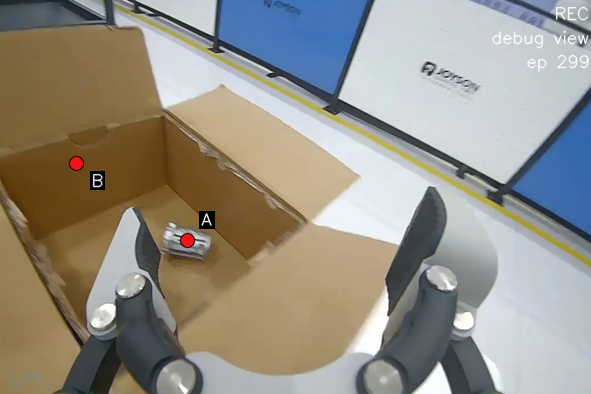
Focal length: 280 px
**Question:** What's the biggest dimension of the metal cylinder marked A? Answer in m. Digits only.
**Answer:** 0.068

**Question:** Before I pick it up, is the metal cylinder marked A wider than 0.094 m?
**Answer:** No

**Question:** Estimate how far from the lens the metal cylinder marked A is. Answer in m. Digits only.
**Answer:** 0.399

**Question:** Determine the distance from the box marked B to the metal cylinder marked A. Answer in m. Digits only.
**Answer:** 0.186

